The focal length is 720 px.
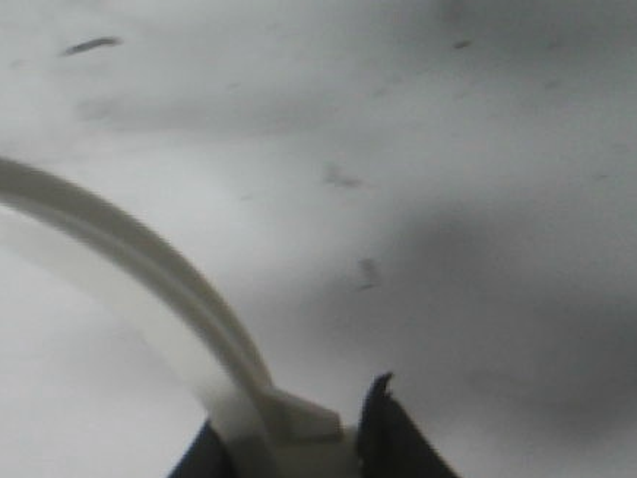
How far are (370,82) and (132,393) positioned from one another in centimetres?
10.4

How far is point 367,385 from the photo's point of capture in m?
0.194

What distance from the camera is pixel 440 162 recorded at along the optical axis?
0.184 metres

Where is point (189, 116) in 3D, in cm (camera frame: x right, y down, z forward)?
(-3.3, -3.1, 18.3)

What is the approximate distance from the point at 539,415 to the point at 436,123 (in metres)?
0.083

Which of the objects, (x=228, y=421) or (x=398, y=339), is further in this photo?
(x=398, y=339)

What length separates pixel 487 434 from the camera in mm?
196

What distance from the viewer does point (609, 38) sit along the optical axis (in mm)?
180

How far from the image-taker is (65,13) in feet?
0.588

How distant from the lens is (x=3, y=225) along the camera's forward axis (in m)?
0.092

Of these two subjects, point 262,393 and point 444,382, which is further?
point 444,382

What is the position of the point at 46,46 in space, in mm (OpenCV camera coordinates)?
(-68, -48, 180)

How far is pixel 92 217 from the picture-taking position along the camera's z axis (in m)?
0.100

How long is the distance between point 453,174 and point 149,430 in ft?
0.351

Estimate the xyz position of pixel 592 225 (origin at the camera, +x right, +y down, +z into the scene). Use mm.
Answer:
(70, -3, 187)

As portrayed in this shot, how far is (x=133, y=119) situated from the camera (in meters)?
0.183

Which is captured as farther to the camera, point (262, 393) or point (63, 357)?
point (63, 357)

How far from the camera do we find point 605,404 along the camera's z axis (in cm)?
19.4

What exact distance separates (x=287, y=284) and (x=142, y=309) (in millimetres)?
97

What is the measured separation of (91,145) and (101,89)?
14 millimetres

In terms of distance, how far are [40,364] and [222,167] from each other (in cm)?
7.4
